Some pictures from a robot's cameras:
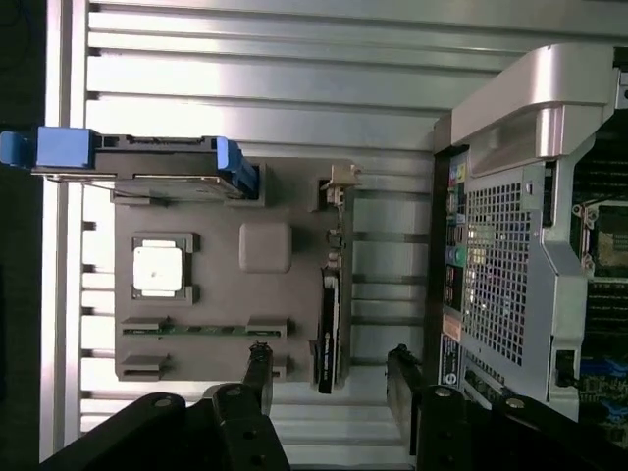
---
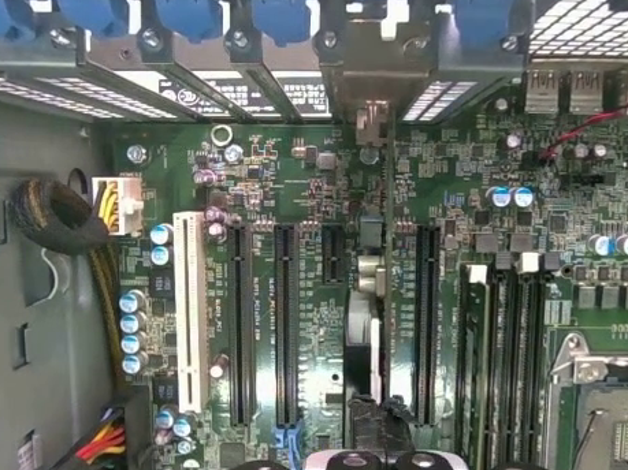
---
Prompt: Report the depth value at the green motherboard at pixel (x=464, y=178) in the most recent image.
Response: 23.0 cm

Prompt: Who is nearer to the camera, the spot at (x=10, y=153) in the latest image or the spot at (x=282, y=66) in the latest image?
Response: The spot at (x=282, y=66) in the latest image

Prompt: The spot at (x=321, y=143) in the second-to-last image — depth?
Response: 36.2 cm

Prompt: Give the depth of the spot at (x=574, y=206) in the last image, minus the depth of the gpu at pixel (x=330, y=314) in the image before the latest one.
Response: -5.8 cm

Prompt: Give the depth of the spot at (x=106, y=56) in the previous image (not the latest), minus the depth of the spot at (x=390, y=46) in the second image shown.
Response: 23.3 cm

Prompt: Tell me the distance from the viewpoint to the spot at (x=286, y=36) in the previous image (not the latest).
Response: 35.7 cm

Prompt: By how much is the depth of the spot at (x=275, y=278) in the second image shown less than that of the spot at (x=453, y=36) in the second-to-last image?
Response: 12.3 cm

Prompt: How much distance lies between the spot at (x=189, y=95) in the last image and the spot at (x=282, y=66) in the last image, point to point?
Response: 4.9 cm

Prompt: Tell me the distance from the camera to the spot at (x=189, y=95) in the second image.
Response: 17.6 cm

